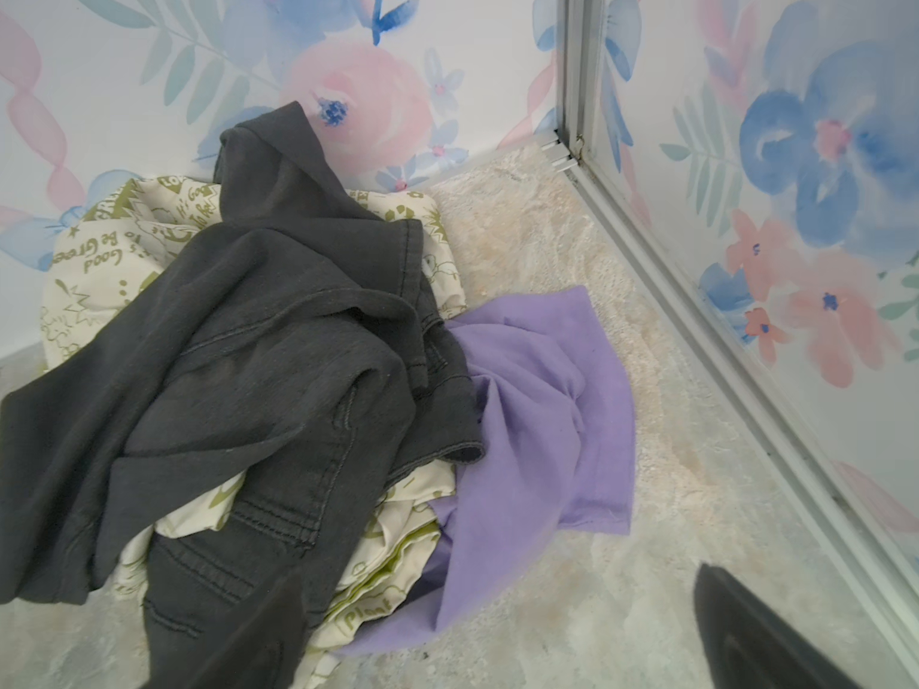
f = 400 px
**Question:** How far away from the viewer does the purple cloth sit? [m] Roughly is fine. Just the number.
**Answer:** 0.26

